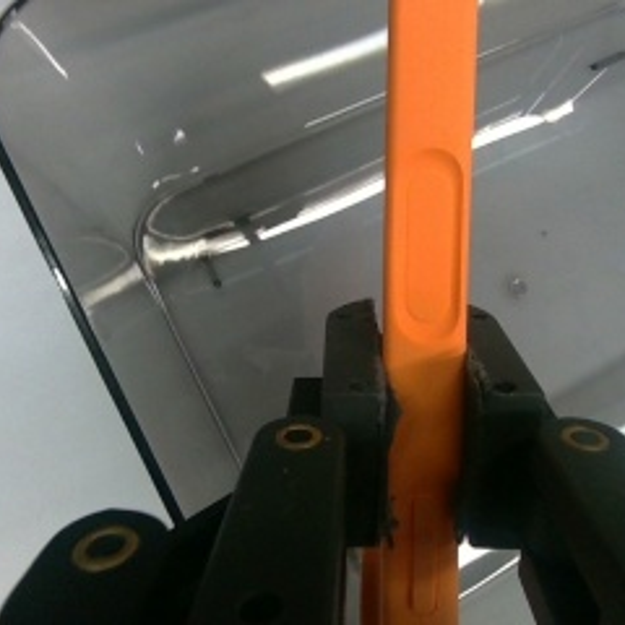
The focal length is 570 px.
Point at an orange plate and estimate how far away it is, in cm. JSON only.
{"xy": [430, 196], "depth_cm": 8.2}
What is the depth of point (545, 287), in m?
0.21
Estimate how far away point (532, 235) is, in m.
0.21
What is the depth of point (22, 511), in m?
0.17
